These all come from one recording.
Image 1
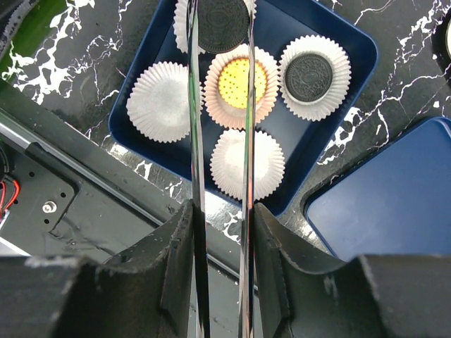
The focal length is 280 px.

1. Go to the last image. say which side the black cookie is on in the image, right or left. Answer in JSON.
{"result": "right"}
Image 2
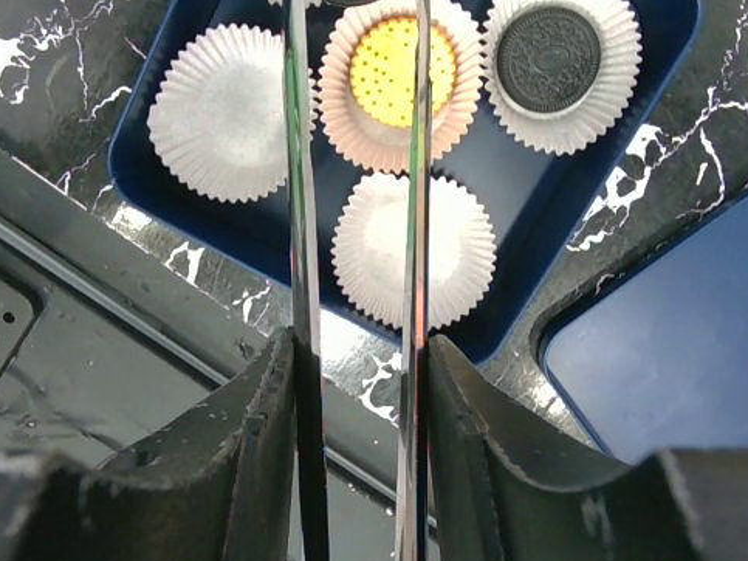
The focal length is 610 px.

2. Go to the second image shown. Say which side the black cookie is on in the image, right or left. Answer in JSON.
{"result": "right"}
